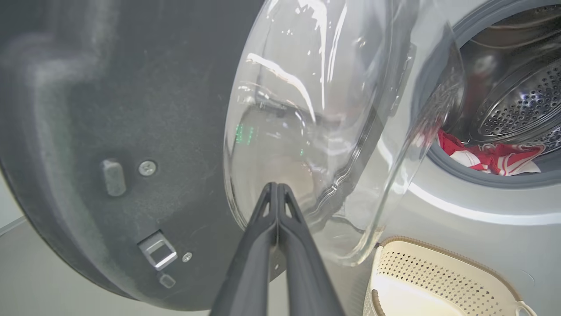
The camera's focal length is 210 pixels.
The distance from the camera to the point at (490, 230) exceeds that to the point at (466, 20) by 115 mm.
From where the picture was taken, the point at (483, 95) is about 569 mm away.
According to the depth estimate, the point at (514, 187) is 383 mm from the camera.
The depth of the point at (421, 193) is 470 mm.
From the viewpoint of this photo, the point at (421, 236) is 516 mm away.
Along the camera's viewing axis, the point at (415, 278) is 521 mm out.
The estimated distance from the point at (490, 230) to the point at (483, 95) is 382 mm.
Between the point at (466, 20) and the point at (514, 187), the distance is 312 mm.
